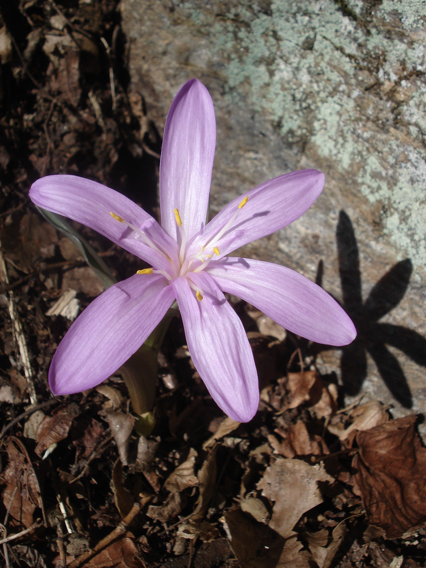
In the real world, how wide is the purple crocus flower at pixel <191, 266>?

7.7 cm.

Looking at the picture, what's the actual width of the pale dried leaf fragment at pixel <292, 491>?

1.7 cm.

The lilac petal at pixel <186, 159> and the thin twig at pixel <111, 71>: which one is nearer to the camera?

The lilac petal.

